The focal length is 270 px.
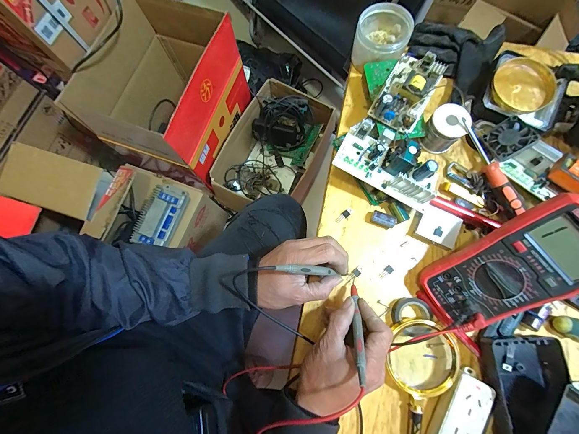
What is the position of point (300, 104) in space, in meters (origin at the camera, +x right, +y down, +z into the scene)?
(0.036, -0.361, 0.864)

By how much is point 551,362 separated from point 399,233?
0.231m

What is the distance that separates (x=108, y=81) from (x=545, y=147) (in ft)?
3.171

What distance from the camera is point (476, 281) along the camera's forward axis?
0.320 m

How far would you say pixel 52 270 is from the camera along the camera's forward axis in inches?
10.46

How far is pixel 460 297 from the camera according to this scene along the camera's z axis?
33.1cm

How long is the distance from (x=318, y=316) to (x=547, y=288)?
255mm

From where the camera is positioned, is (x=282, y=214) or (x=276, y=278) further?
(x=282, y=214)

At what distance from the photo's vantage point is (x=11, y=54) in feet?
2.154

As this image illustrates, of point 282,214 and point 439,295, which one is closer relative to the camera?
point 439,295

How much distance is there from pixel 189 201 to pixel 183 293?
0.395m

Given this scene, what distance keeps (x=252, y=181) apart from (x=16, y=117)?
2.082 feet

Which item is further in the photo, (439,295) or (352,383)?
(439,295)

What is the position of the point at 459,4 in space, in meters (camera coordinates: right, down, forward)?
(0.598, -0.747, 0.950)

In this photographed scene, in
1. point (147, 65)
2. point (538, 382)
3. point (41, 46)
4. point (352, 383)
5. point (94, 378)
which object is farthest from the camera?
point (147, 65)

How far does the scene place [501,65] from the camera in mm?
402

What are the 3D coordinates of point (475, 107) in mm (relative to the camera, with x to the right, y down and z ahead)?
(285, -167, 414)

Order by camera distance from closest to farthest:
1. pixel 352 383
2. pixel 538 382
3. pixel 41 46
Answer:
pixel 352 383
pixel 538 382
pixel 41 46

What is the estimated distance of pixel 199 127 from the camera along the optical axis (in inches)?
28.39

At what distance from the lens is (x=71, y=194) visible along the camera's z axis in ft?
2.371

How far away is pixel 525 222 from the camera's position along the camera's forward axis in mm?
288

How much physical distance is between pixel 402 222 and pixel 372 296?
0.118 m

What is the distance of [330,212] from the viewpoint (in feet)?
1.341
